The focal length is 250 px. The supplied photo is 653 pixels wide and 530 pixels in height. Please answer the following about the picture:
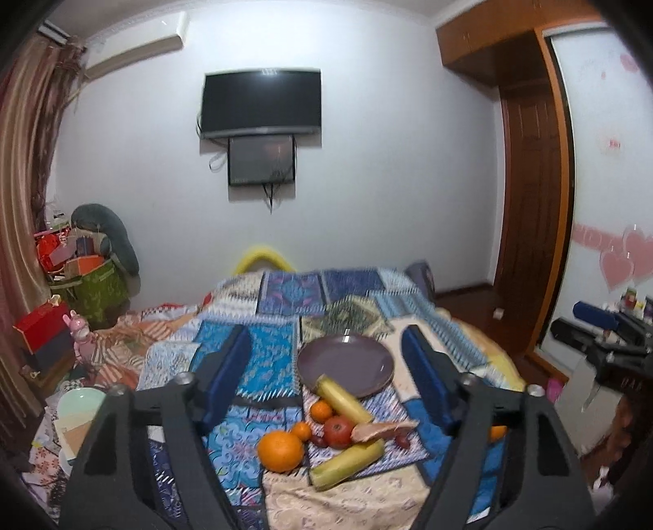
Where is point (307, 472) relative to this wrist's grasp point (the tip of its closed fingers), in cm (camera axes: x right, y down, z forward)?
(-2.7, 24.5, 11.7)

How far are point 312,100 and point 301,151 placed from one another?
337 mm

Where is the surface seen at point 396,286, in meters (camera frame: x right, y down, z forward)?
(0.229, 0.079, 0.824)

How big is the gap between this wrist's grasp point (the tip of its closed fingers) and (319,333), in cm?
50.5

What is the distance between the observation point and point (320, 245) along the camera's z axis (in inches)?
63.87

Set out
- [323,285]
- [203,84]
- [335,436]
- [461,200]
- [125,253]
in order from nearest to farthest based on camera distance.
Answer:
1. [335,436]
2. [323,285]
3. [203,84]
4. [125,253]
5. [461,200]

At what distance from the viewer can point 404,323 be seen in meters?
0.64

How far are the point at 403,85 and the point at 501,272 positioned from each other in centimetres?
181.7

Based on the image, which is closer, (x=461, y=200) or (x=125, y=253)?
(x=125, y=253)

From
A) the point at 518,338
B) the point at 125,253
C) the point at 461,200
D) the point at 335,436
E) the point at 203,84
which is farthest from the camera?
the point at 461,200

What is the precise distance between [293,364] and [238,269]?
1.15 m

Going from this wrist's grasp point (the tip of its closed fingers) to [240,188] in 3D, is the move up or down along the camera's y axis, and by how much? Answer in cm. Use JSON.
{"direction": "up", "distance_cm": 47.8}

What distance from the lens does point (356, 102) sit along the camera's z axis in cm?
140.1

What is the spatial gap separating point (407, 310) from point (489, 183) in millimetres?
1860

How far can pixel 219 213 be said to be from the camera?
4.608 feet

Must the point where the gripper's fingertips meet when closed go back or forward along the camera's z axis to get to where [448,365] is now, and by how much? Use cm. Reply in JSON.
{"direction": "back", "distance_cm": 4.5}

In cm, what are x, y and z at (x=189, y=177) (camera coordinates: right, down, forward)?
(-83.8, -51.9, 129.2)

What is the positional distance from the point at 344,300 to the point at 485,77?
2.25 metres

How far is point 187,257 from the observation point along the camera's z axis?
4.653 feet

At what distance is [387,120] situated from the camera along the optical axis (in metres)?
1.48

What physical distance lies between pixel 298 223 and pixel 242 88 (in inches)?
36.63

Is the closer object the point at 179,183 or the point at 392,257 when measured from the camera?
the point at 179,183

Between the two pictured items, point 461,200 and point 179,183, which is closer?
point 179,183

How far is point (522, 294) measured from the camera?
5.523 ft

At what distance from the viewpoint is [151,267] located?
4.469 feet

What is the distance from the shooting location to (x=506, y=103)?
149.2 cm

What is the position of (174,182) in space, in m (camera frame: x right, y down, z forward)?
(-0.937, -0.492, 1.275)
